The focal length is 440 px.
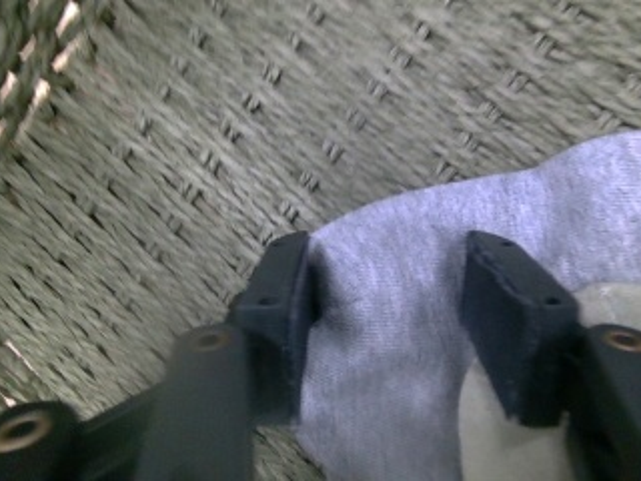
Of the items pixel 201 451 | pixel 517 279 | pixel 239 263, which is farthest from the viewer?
pixel 239 263

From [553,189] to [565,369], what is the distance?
1.53 inches

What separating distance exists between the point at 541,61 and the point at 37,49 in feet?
0.452

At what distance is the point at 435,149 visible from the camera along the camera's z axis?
0.116 meters

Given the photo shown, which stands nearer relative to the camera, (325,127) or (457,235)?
(457,235)

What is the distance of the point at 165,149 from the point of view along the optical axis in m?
0.135

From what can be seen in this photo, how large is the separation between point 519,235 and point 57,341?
0.146m

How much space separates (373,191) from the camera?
120 millimetres

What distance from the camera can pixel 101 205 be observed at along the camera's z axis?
142mm

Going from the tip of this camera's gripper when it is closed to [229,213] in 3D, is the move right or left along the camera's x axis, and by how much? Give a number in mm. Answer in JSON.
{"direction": "left", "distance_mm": 43}

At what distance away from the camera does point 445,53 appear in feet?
0.374

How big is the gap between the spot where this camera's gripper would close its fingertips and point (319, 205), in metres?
0.026

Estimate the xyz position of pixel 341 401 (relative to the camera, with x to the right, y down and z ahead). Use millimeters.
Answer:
(5, 36, 98)

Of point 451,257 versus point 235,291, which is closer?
point 451,257

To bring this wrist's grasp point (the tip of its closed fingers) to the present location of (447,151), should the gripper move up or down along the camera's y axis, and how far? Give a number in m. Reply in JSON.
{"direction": "up", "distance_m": 0.030}

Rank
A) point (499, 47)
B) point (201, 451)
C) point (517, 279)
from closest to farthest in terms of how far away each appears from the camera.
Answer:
point (201, 451)
point (517, 279)
point (499, 47)

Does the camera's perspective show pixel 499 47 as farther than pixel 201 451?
Yes

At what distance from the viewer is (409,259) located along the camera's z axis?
94mm

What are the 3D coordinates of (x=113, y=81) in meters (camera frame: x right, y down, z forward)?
(-0.064, -0.049, 0.138)

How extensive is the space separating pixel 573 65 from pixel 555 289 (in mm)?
68

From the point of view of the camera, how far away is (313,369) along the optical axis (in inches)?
3.88

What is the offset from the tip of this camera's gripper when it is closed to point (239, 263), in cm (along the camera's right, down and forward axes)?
(-4.0, 0.1, 2.0)

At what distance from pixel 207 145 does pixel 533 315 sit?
10.2cm

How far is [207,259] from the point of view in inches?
5.27

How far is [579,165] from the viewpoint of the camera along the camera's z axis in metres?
0.087

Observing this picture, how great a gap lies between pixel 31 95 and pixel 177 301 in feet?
0.248

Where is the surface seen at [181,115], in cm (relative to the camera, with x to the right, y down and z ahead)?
(-4.2, -3.8, 13.4)
